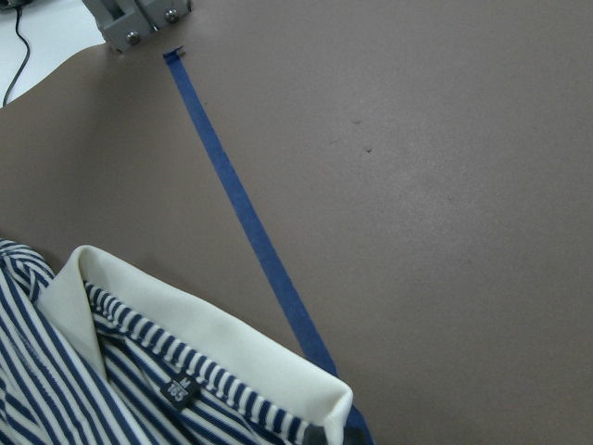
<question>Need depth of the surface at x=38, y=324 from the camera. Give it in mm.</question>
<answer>203 mm</answer>
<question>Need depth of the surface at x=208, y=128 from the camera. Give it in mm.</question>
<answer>272 mm</answer>
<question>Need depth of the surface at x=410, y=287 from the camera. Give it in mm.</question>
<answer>192 mm</answer>
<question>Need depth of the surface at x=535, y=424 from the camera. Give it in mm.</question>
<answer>157 mm</answer>
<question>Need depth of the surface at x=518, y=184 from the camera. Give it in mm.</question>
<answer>200 mm</answer>
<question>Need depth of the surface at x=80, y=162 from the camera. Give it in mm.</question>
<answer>289 mm</answer>
